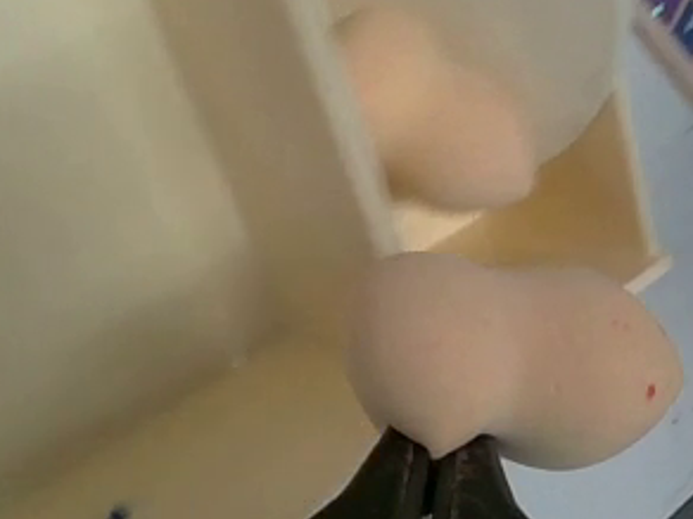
In terms of distance to the camera, between the point at x=27, y=79 and the point at x=480, y=299 the larger belongs to the point at x=27, y=79.
The camera is separated from the point at x=29, y=446 by 0.235 m.
The distance between the lens and the point at x=65, y=413 is 0.238 m.
Relative to the camera, the point at x=181, y=48 sits at a depth of 0.230 m.
